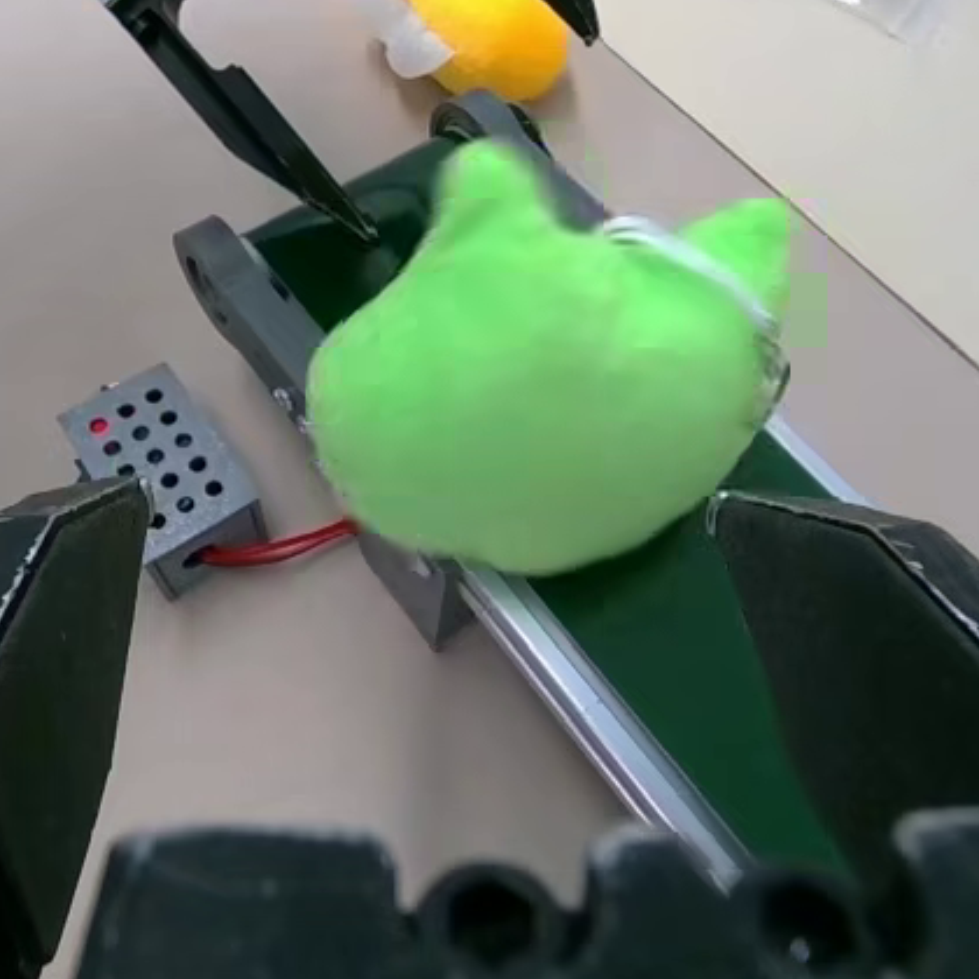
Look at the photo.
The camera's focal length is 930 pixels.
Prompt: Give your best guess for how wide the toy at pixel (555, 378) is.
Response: 9.3 centimetres

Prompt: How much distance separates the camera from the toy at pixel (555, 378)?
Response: 17.1 centimetres

